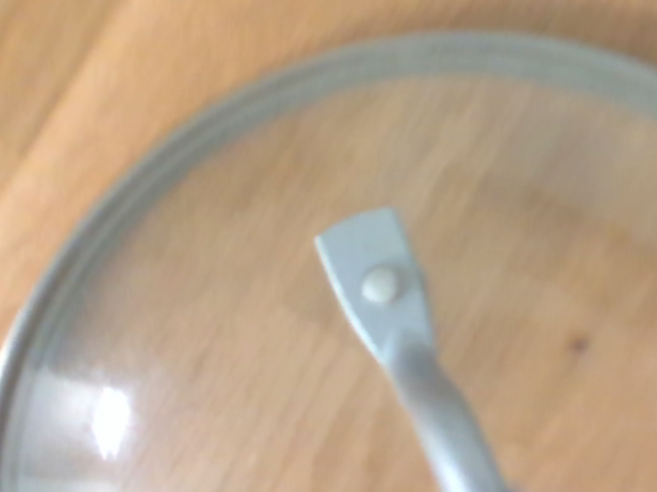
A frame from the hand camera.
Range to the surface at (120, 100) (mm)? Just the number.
209
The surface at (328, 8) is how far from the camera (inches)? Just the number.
8.2
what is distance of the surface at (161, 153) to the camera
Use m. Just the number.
0.206
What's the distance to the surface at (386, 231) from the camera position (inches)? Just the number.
7.1
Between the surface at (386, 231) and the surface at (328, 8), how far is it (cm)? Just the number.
5.0
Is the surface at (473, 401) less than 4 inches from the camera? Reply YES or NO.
NO
